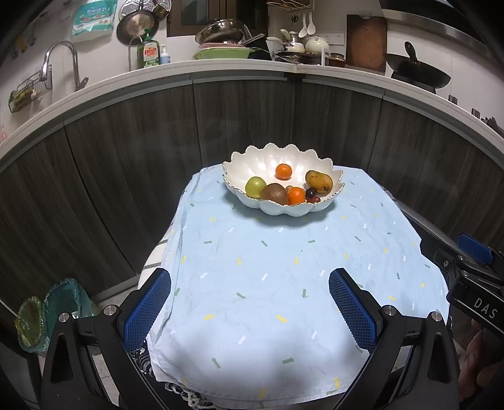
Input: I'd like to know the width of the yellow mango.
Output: 4.6 cm.
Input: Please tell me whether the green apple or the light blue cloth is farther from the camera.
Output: The green apple.
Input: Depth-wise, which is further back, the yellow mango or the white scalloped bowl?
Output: The white scalloped bowl.
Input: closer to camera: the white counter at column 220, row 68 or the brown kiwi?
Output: The brown kiwi.
